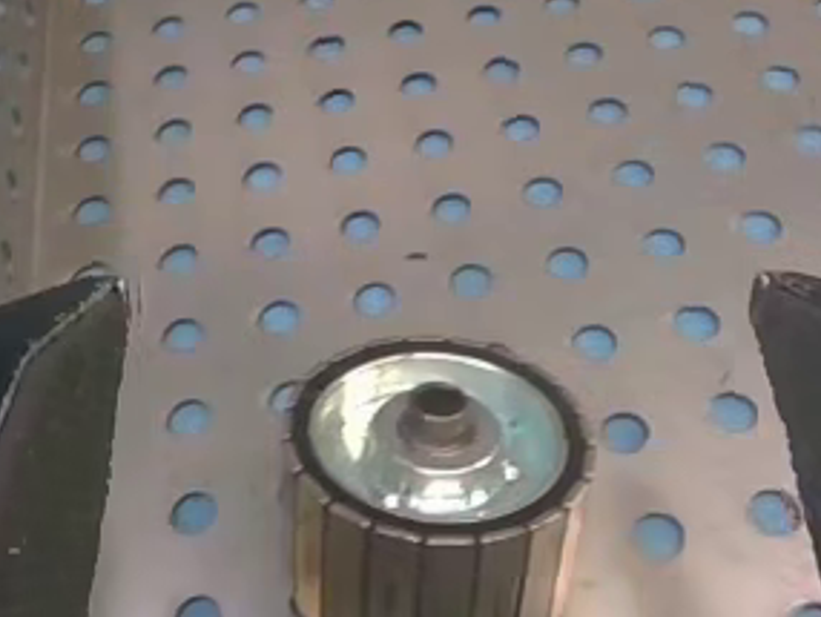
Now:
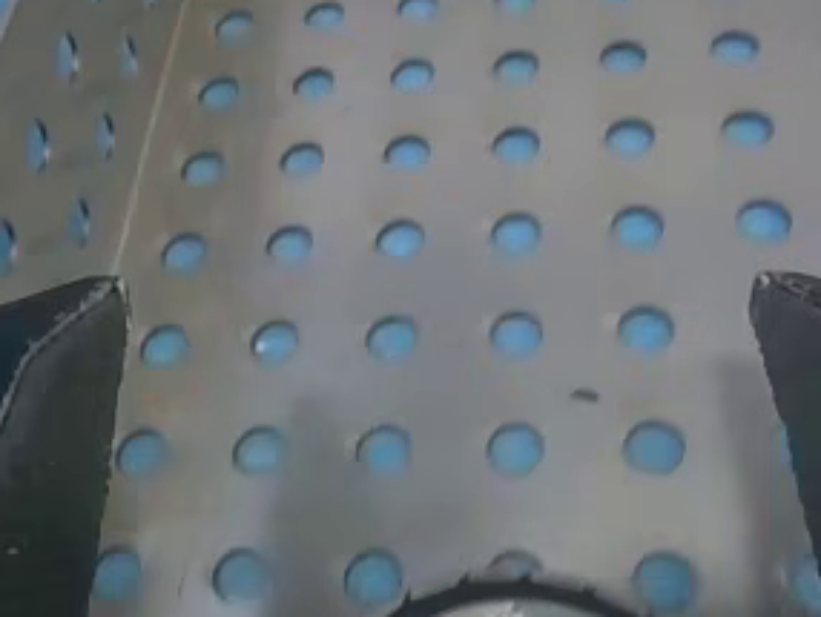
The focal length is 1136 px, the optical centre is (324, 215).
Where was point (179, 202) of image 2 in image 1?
[77, 178]
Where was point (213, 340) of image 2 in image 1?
[130, 268]
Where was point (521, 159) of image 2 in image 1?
[341, 113]
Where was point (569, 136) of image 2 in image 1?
[374, 92]
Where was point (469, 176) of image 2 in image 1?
[305, 128]
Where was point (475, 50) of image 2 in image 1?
[293, 40]
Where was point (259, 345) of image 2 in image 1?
[167, 267]
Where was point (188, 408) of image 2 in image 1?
hidden
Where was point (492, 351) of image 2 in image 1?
[344, 243]
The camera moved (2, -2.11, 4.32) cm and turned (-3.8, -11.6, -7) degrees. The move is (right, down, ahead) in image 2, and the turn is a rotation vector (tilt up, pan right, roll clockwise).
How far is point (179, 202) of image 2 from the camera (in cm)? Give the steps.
Same point in image 1: (77, 178)
Lens distortion: small
Corrected for the turn = (77, 178) rotated by (3.8, 11.6, 7) degrees = (320, 88)
Parallax in x = 320 − 179 = 141 px
Pixels from centre = 320 − 324 = -4 px
Depth = (focal length × move right − pixels from centre × move ahead) / parallax = (1136 × 2 − (-4) × 4.32) / 141 = (2272 − (-17.28)) / 141 = 2289.28 / 141 = 16.2 cm
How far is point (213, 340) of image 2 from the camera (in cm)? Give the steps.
Same point in image 1: (130, 268)
Lens distortion: small
Corrected for the turn = (130, 268) rotated by (3.8, 11.6, 7) degrees = (361, 183)
Parallax in y = 183 − 340 = -157 px
Pixels from centre = 183 − 215 = -32 px
Depth = (focal length × move down − pixels from centre × move ahead) / parallax = (1136 × (-2.11) − (-32) × 4.32) / (-157) = (-2396.96 − (-138.24)) / (-157) = -2258.72 / (-157) = 14.4 cm
